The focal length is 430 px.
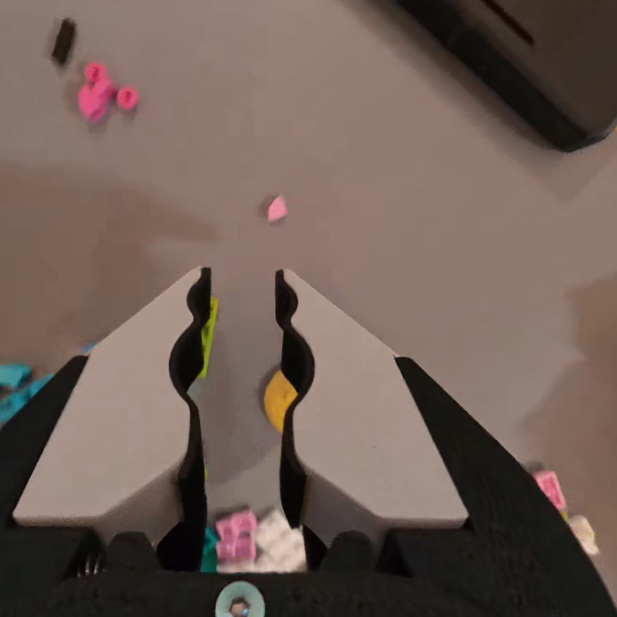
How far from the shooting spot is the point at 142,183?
16.9 centimetres

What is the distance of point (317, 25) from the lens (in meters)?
0.173

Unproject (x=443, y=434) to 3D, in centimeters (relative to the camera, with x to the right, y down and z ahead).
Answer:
(2.3, 2.3, 8.1)

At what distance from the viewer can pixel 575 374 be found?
197 mm

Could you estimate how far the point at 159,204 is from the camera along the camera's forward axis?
171 mm

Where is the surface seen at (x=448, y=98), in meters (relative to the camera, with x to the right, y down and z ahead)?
(0.053, -0.083, 0.182)

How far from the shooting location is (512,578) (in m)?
0.061

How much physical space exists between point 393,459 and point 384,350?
0.031 m

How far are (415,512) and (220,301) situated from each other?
0.417ft

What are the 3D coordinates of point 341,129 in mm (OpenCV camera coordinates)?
(12, -72, 178)

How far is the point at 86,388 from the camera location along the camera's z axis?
0.081m

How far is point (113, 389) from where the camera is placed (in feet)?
0.268

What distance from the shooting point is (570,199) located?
191mm

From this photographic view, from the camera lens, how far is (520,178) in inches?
7.40

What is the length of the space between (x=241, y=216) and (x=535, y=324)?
13.0cm
